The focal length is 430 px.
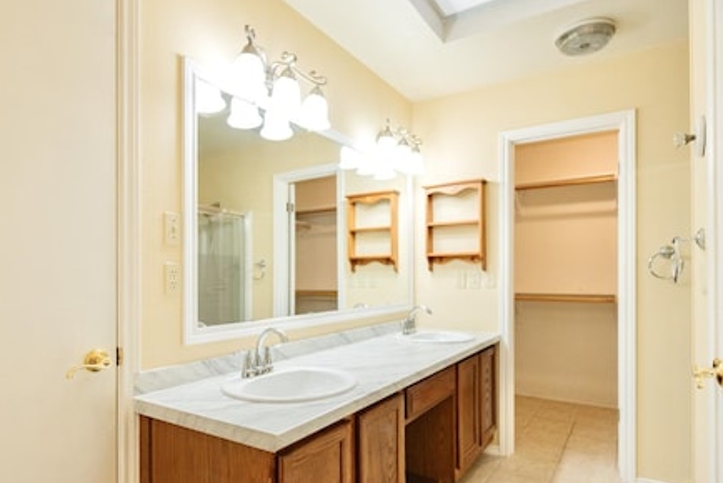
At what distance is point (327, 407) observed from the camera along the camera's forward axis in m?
1.25

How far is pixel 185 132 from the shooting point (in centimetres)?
154

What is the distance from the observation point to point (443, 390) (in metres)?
2.09

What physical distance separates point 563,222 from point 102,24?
3768 mm

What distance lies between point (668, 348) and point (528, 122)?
5.09 ft

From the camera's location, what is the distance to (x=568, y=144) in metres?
3.98

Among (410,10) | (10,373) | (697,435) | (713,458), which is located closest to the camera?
(10,373)

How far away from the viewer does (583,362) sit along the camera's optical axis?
393cm

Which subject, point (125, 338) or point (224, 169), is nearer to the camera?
point (125, 338)

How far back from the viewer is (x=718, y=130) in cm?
119

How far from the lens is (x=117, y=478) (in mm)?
1238

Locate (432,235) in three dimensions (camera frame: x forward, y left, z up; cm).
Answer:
(315, -49, 3)

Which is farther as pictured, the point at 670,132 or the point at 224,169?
the point at 670,132

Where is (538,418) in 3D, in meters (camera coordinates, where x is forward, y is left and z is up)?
(3.52, -1.42, -1.45)

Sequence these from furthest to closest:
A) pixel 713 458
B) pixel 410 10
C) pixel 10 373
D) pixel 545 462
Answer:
pixel 545 462 > pixel 410 10 > pixel 713 458 > pixel 10 373

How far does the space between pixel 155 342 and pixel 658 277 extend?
2589 millimetres

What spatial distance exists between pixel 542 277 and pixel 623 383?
1576mm

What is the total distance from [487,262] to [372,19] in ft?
5.36

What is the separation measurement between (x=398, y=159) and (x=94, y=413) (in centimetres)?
225

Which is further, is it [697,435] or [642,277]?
[642,277]

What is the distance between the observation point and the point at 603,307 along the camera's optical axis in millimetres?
3935

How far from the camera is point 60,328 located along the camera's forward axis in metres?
1.13

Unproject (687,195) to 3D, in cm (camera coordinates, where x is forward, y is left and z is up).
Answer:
(250, -173, 23)
